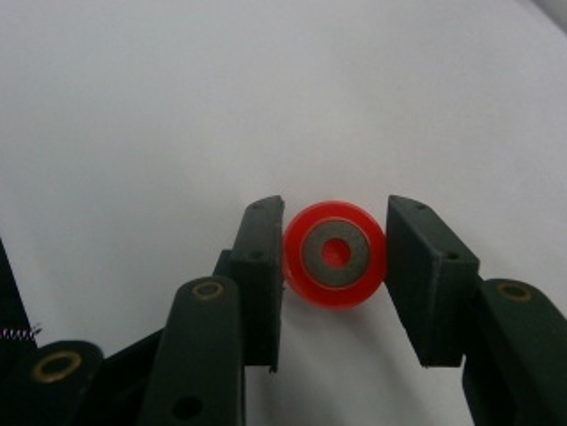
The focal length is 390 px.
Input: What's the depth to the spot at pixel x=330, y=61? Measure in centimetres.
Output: roughly 15.0 cm
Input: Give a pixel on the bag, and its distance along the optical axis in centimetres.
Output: I don't see the bag anywhere in the frame.
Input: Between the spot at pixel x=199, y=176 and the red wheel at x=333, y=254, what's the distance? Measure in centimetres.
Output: roughly 7.1 cm
